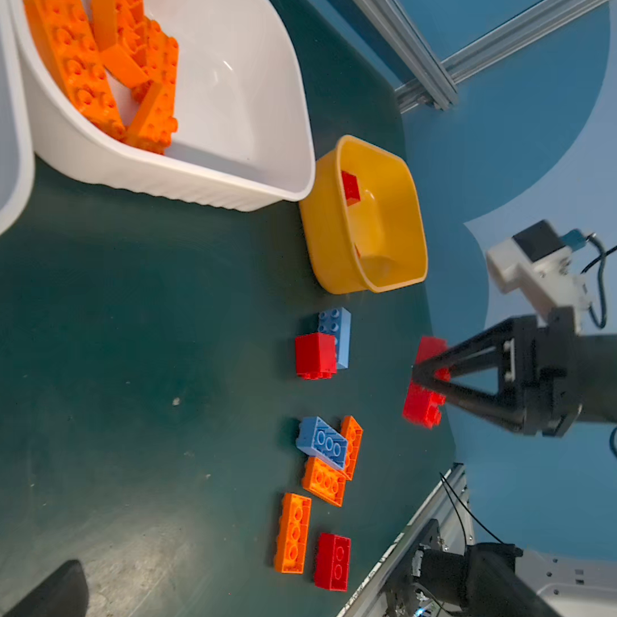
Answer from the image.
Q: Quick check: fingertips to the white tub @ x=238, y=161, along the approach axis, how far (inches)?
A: 13.2 in.
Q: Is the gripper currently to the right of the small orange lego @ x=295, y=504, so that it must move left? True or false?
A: False.
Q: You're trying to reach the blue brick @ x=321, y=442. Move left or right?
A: Right.
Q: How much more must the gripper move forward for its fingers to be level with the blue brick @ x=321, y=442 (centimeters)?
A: 24.1 cm.
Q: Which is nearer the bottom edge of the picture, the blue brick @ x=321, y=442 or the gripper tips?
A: The gripper tips.
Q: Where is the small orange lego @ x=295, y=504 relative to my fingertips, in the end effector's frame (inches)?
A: Right 0.6 in, down 8.2 in, forward 7.8 in.
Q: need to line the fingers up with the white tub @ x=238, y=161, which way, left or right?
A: Left.
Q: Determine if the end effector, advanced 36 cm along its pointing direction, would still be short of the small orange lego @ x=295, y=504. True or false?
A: False.
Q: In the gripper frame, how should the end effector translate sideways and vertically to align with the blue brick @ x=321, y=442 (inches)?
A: Right 1.7 in, down 6.9 in.
